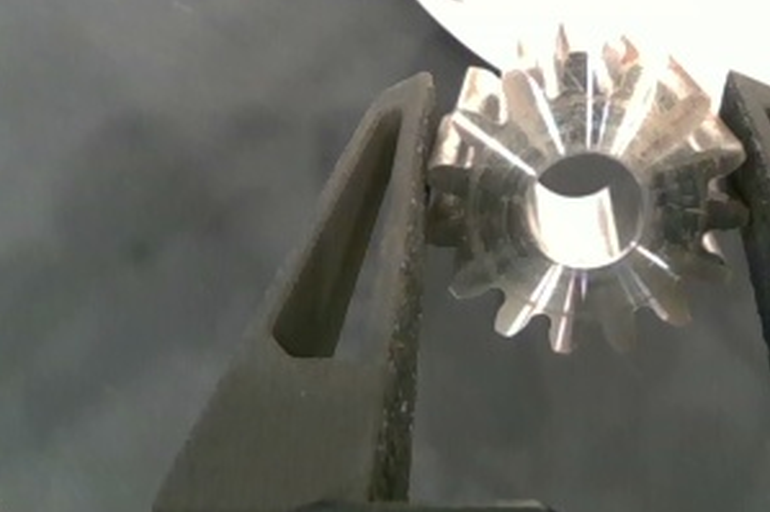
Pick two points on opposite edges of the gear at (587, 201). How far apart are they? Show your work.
Actual size: about 3.4 cm
Edge pixels: (587, 52), (587, 317)
Apparent size = 317 - 52 = 265 px
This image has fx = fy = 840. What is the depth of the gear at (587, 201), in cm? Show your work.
Distance from the camera = focal length * actual size / apparent size = 840 * 3.4 / 265 = 10.8 cm
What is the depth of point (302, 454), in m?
0.07
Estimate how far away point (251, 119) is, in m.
0.21
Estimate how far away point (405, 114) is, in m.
0.11
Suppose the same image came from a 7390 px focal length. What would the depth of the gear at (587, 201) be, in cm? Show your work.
Distance from the camera = focal length * actual size / apparent size = 7390 * 3.4 / 265 = 94.8 cm
